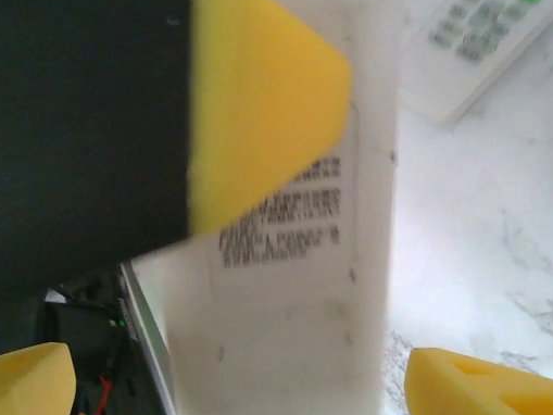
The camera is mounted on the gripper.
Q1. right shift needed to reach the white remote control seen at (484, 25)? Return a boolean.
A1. True

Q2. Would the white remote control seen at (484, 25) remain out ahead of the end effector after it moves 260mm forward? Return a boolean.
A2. False

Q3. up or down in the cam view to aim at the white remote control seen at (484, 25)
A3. up

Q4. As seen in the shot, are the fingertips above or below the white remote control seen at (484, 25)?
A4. Below

